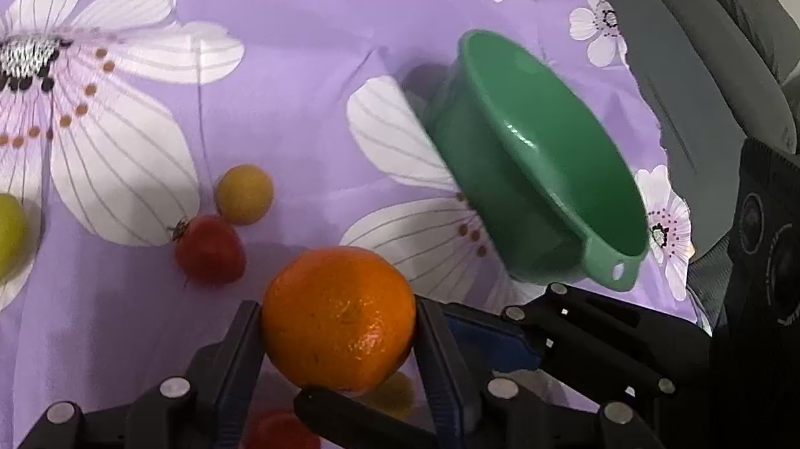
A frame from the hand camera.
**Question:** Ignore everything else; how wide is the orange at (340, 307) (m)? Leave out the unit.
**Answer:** 0.043

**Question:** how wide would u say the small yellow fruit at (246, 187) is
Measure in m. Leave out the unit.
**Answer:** 0.027

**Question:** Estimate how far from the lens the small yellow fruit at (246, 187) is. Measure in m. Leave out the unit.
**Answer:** 0.176

